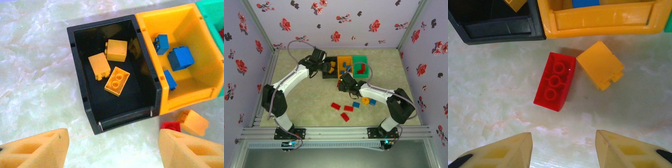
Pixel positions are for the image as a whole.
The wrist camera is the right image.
> how big is the red brick @ (555, 81) lengthwise
[cm]
approx. 6 cm
> Report the point-to-point distance between the loose yellow-orange brick @ (599, 64) and the red brick @ (555, 81). [cm]
approx. 5 cm
> In this image, is the red brick @ (555, 81) narrower than 8 cm? Return a boolean.
true
